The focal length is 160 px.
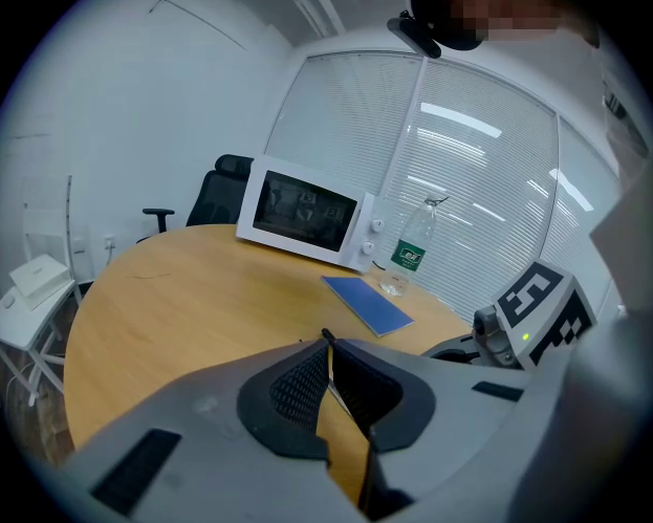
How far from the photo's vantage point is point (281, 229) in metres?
0.437

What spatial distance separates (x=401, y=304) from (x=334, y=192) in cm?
36.8

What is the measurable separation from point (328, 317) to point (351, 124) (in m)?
1.226

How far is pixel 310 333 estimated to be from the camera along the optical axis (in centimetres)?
20.9

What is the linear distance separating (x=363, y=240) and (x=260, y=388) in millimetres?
470

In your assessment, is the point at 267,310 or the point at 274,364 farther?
the point at 267,310

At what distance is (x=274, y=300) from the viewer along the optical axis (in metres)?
0.252

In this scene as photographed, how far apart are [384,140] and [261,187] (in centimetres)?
89.1

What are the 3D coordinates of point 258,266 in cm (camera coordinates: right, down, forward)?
(-15.4, 1.2, 34.1)

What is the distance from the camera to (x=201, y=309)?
171mm

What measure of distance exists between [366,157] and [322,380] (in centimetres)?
112.0

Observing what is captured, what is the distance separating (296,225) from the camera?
1.445ft

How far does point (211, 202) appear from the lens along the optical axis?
40.12 inches

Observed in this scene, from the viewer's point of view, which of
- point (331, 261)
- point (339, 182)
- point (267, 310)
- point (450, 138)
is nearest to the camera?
point (267, 310)

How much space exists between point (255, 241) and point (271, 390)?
1.451ft

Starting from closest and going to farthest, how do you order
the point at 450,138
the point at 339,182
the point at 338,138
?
1. the point at 339,182
2. the point at 450,138
3. the point at 338,138

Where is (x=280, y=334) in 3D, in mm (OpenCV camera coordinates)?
(-59, 95, 189)

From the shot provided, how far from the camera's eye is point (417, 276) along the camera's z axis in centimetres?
84.6

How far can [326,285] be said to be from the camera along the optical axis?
1.218 ft

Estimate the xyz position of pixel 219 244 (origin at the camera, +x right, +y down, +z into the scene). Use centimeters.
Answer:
(-28.4, -4.5, 37.4)

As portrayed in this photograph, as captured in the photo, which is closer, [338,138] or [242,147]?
[338,138]

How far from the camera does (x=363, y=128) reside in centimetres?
86.0

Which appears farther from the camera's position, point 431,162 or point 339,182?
point 431,162
